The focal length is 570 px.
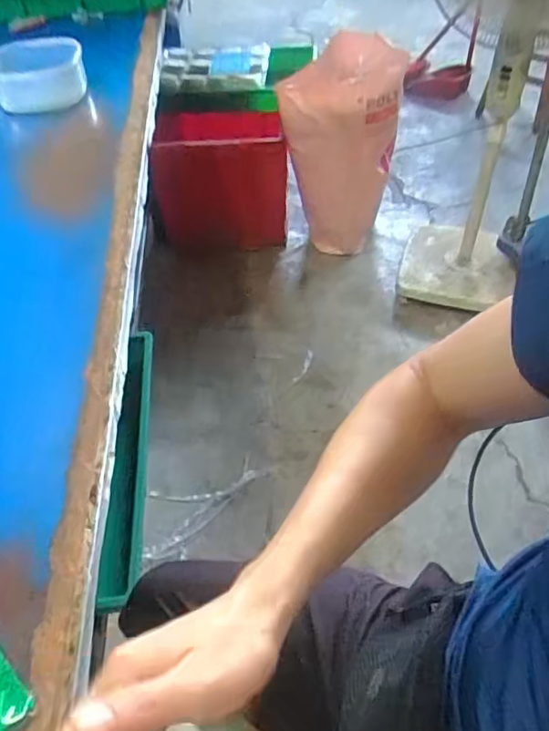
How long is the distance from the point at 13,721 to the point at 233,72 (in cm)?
185.7

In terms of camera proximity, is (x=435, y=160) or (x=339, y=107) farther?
(x=435, y=160)

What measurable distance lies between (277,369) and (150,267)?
2.059ft

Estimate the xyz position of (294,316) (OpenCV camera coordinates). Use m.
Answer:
(0.057, -0.142, 1.666)

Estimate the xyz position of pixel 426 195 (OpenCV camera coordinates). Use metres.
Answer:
(0.529, -0.592, 1.998)

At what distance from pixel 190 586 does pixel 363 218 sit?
1.377 meters

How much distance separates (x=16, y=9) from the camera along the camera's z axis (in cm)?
148.8

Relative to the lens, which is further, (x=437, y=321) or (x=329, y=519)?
(x=437, y=321)

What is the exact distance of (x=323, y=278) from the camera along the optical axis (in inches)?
67.95

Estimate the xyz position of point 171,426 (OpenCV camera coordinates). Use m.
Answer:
(-0.241, 0.142, 1.345)

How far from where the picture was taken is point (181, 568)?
0.730 metres

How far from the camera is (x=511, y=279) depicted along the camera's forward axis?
162.4 cm

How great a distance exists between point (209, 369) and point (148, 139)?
0.641 m

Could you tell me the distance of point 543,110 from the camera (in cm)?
207.0

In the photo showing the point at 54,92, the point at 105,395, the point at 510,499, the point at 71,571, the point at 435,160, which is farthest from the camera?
the point at 435,160

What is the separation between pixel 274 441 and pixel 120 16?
3.993ft

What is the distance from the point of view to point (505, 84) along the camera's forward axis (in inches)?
49.62

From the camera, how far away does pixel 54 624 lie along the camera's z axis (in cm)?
40.9

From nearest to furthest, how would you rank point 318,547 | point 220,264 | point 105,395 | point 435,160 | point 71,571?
point 318,547
point 71,571
point 105,395
point 220,264
point 435,160

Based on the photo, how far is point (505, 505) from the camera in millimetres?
1231

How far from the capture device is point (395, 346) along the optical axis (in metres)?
1.573

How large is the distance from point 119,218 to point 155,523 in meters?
0.734
